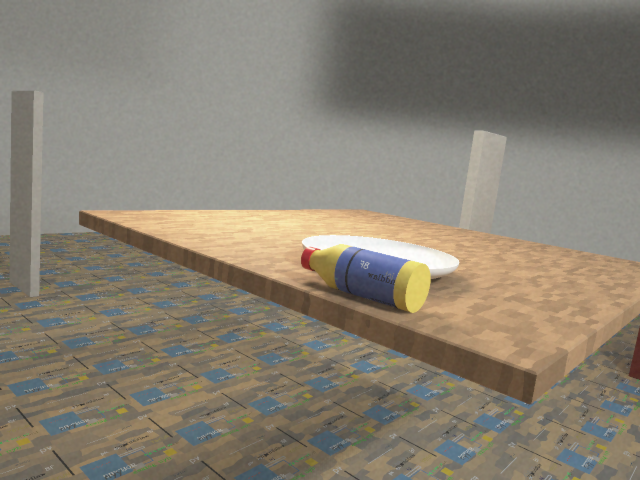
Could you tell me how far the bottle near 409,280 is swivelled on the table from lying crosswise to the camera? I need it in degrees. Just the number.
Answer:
39
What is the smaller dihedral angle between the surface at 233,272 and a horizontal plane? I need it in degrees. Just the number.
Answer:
89
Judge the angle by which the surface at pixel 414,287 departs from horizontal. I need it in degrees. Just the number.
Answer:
90
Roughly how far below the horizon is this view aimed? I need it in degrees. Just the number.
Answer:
9
